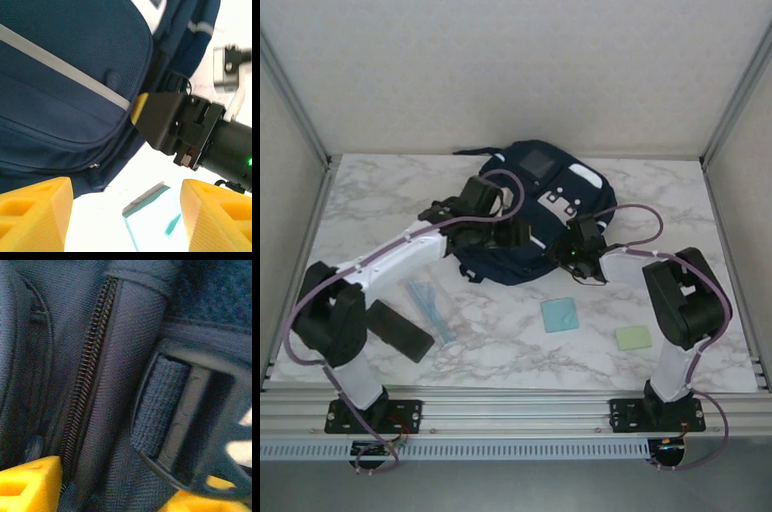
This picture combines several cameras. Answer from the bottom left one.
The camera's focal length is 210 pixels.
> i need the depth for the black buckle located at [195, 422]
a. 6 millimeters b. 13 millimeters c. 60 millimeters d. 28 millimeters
c.
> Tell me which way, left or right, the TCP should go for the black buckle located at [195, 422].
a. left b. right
b.
